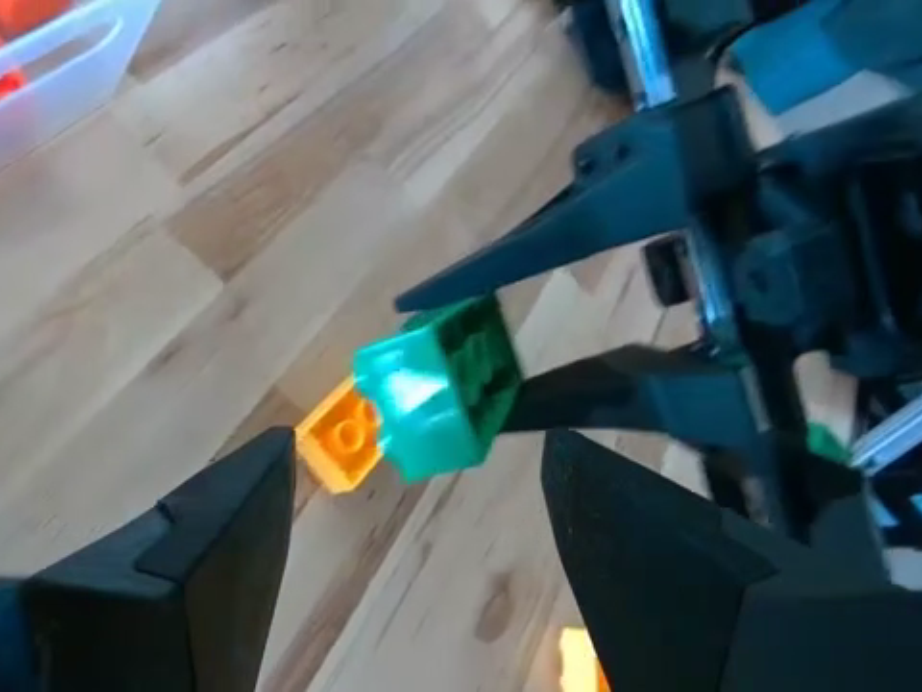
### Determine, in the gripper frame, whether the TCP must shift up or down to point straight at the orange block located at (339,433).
Down.

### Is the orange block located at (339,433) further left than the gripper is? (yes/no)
Yes.

